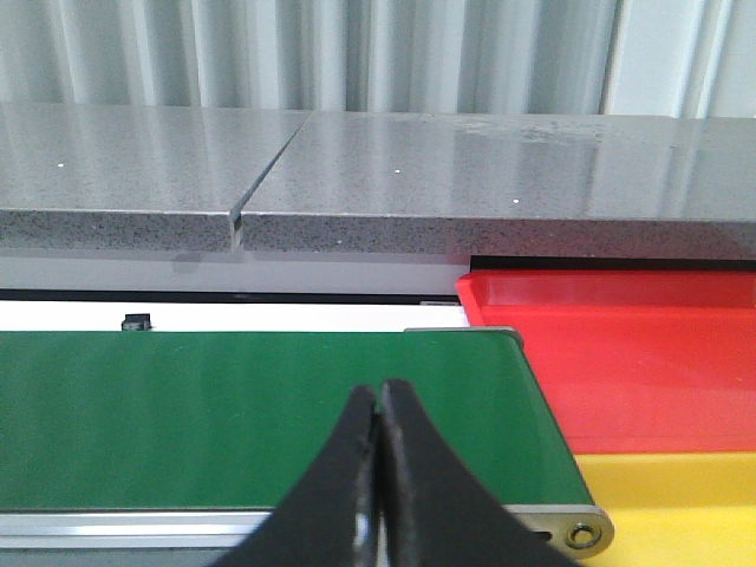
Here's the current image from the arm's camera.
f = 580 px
[request] The red tray at (642, 357) left of the gripper? (Y/N)
[reply] N
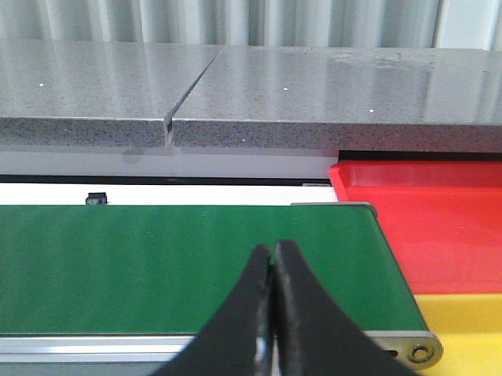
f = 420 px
[request] The yellow tray at (492, 333) left of the gripper? (Y/N)
[reply] N
